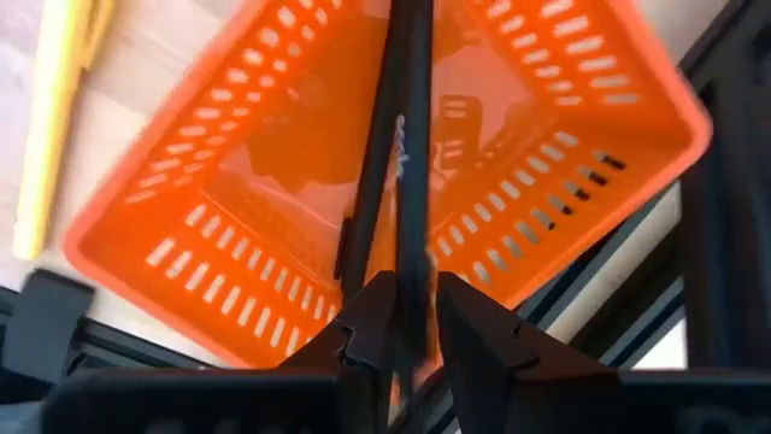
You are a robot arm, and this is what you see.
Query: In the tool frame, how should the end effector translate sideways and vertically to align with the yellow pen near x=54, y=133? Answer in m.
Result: 0.131 m to the left; 0.035 m up
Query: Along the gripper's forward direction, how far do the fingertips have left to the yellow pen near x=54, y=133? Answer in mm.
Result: 48 mm
